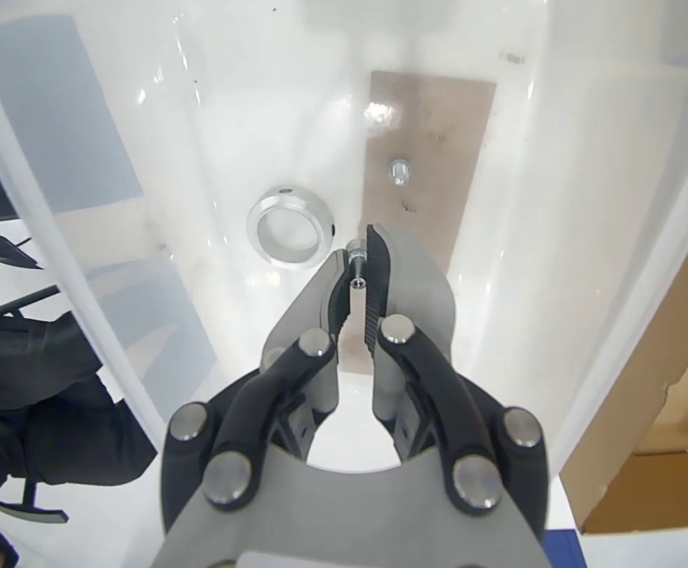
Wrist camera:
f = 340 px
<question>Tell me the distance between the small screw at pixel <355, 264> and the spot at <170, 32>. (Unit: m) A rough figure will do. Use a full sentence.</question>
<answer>The small screw at pixel <355, 264> and the spot at <170, 32> sit about 0.15 m from each other.</answer>
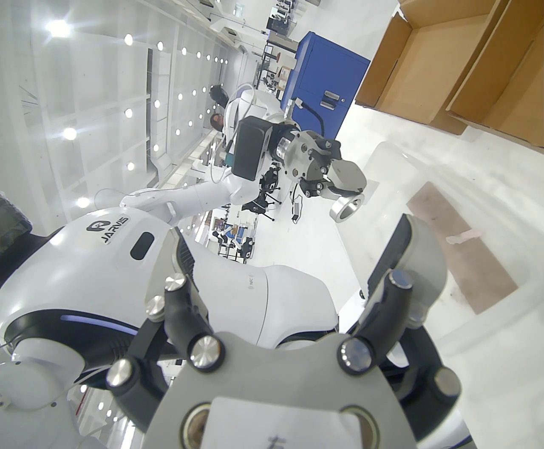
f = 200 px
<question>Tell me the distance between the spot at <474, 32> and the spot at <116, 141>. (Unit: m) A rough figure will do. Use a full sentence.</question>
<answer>The spot at <474, 32> and the spot at <116, 141> sit about 5.10 m from each other.</answer>
